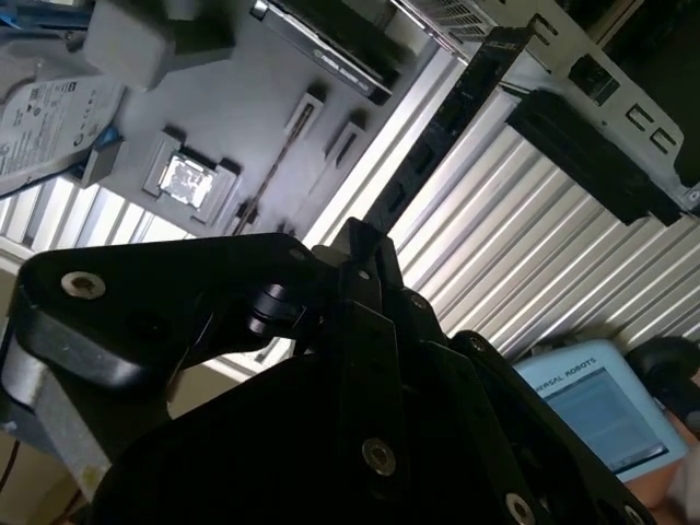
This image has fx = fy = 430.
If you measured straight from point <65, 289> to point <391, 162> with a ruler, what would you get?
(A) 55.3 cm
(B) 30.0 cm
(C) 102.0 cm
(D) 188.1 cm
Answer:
B
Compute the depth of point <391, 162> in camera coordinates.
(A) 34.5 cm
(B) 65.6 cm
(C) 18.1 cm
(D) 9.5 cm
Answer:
A
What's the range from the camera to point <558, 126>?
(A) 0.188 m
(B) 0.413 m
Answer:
A
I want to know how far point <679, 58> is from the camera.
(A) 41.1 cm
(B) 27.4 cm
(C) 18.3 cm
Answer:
B
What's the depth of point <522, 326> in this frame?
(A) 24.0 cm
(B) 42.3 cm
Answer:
B
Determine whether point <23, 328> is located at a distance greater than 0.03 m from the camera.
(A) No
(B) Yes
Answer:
B
